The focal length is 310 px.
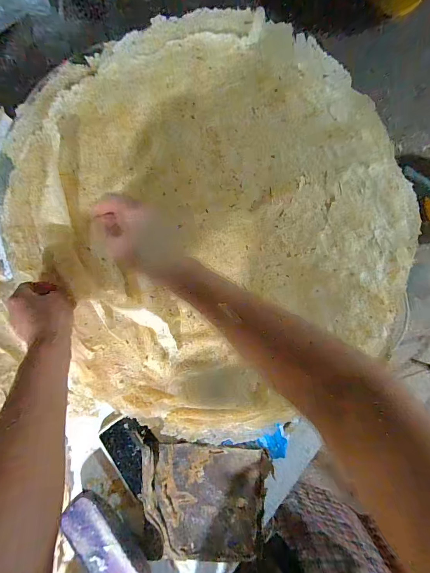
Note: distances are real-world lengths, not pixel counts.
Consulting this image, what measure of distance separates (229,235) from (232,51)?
31.5 centimetres

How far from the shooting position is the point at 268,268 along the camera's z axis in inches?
19.51

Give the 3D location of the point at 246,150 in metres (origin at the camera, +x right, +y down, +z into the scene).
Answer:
(0.052, -0.226, 0.522)

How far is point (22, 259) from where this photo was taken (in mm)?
442

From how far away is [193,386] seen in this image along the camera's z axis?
0.445 metres

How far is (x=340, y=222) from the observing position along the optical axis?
52.2 centimetres

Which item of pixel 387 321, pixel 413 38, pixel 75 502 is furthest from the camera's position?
pixel 413 38

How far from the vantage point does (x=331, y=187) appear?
530 millimetres

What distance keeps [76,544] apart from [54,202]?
0.478 metres

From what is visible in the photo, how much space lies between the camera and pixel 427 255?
134.1cm

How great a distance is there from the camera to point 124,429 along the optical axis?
18.78 inches

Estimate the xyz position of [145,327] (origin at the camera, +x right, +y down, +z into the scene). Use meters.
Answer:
(-0.103, 0.060, 0.455)

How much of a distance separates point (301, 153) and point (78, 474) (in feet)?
2.059

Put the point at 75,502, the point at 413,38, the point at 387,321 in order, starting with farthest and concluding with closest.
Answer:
1. the point at 413,38
2. the point at 387,321
3. the point at 75,502

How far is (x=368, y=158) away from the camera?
54.5cm

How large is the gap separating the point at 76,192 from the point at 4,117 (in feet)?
0.721

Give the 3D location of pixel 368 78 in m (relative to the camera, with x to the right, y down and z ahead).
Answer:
(0.660, -0.894, 1.365)

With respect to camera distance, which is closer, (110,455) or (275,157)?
(110,455)

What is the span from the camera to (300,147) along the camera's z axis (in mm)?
533

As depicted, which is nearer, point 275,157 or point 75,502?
point 75,502

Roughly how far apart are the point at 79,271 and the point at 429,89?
5.273ft

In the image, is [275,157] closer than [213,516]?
No

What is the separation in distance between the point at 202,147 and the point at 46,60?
96.1 centimetres
